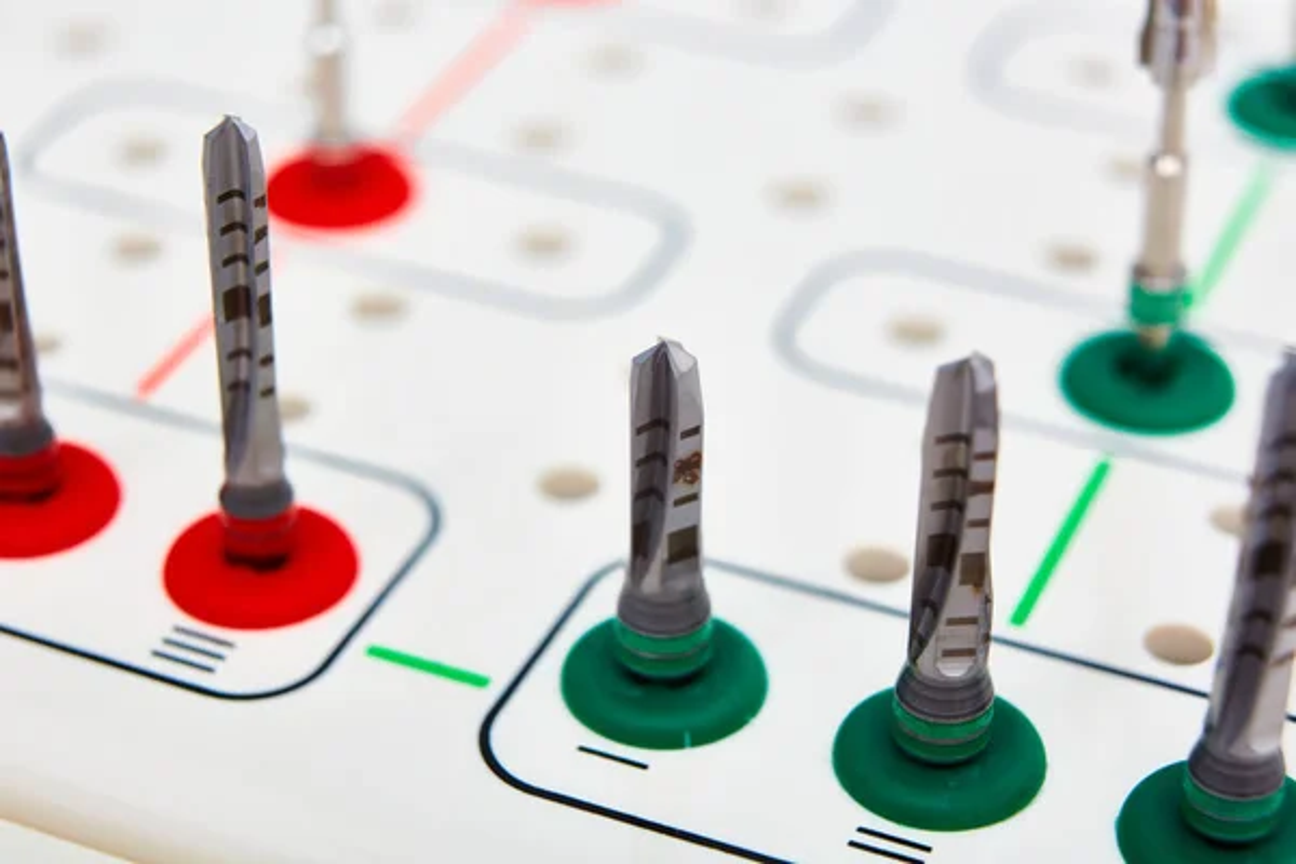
Query: Determine whether the red rubber stopper at (260,586) is located at a distance greater than 0.4 m from the camera.
Result: No.
Query: Determine whether the green rubber stopper at (938,783) is located at a distance greater than 0.29 m from the camera.
Result: No.
Query: Determine whether the dental drill bit at (247,346) is located at a distance greater than 0.09 m from the camera.
Result: Yes.
Query: Determine whether the spot at (1163,214) is located at a distance greater than 0.2 m from the camera.
Result: No.
